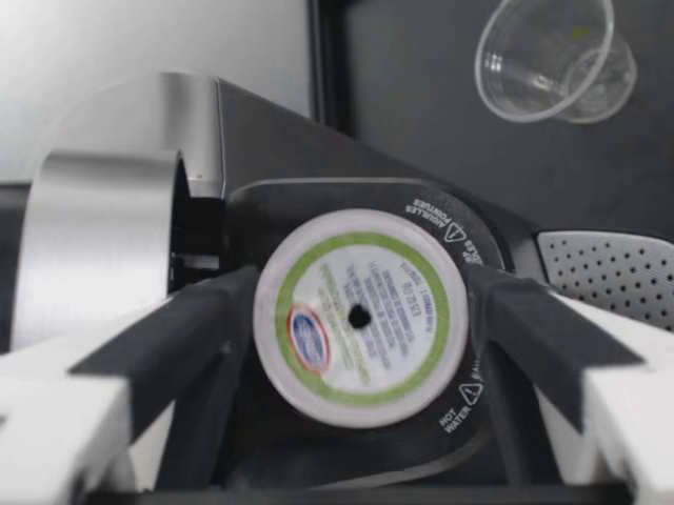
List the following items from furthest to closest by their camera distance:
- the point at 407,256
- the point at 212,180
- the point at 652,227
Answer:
1. the point at 652,227
2. the point at 212,180
3. the point at 407,256

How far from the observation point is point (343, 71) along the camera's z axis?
0.620 metres

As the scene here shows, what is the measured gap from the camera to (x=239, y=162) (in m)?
0.254

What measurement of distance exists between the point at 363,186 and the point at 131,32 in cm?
40.8

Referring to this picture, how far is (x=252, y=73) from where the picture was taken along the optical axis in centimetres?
60.3

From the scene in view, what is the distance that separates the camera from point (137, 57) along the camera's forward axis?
1.758 ft

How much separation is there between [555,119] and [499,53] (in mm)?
65

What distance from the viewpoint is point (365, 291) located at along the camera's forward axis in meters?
0.139

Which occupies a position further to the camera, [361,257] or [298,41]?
[298,41]

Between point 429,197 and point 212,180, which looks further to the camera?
point 212,180

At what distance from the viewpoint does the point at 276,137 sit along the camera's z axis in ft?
0.888

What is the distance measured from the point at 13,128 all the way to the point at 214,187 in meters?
0.305

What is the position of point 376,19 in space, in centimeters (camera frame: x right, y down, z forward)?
(1.6, -20.3, 59.2)

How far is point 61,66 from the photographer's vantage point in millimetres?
498

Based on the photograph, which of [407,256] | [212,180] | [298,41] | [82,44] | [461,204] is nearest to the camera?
[407,256]

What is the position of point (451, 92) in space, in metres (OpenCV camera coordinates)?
(0.072, -0.122, 0.520)

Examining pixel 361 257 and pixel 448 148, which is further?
pixel 448 148

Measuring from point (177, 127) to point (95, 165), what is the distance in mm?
113

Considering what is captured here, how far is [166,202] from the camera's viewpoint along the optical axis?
15.7 centimetres

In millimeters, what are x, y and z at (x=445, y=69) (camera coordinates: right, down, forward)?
(69, -141, 527)

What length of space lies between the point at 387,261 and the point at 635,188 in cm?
31.1

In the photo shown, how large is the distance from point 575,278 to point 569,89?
0.435 ft

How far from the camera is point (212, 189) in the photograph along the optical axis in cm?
24.7
